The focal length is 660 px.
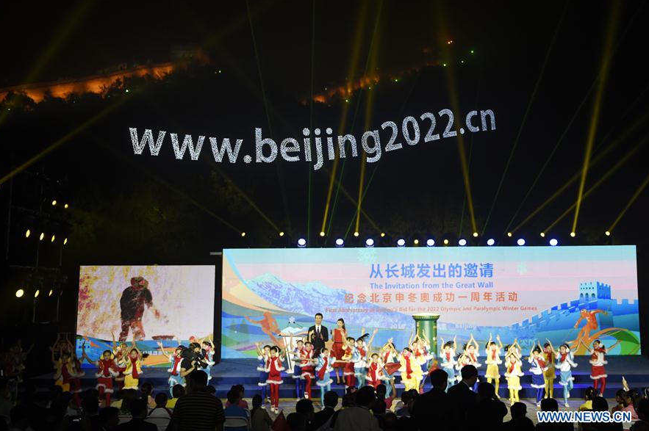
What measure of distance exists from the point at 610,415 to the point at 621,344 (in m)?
9.63

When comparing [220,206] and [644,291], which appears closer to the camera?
[644,291]

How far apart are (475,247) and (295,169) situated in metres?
7.85

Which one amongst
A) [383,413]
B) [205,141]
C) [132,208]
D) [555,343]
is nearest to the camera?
[383,413]

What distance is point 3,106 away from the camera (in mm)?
17383

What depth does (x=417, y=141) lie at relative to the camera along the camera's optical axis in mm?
14033

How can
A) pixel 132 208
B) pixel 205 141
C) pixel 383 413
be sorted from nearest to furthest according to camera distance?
pixel 383 413 < pixel 132 208 < pixel 205 141

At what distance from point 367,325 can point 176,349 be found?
4.47 metres

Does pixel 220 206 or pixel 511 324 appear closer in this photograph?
pixel 511 324

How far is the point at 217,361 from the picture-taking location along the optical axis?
14.5 meters

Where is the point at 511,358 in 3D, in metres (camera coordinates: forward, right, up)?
(11.55, 3.28, -2.51)

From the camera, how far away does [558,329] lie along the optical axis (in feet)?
46.6

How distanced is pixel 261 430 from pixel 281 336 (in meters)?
8.95

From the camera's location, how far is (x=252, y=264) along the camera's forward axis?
1466 centimetres

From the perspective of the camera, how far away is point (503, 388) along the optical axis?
1244 cm

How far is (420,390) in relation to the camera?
480 inches

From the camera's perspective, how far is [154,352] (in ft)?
46.8

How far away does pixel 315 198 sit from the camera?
20156 mm

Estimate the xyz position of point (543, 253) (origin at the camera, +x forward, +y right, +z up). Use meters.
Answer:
(14.31, 4.75, -0.83)

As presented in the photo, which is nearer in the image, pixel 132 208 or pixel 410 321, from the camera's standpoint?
pixel 410 321

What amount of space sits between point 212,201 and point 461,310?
8454mm

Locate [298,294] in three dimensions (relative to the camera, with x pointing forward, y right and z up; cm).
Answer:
(1450, -58, -175)

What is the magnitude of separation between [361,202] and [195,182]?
500 centimetres
